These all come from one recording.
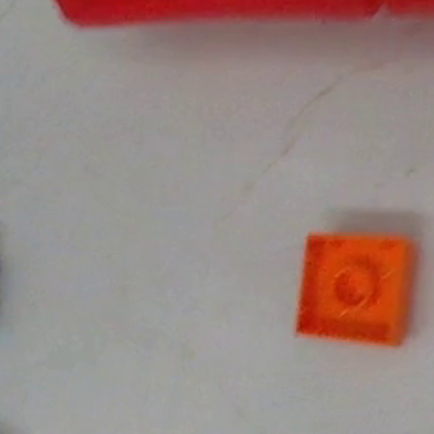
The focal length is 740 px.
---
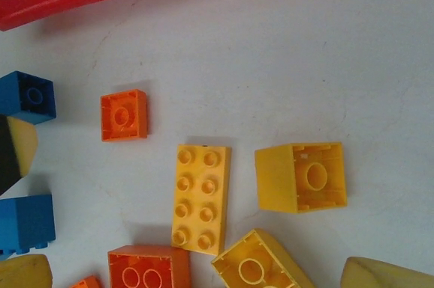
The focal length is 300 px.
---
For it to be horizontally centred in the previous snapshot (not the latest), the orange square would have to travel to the left.
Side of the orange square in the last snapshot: left.
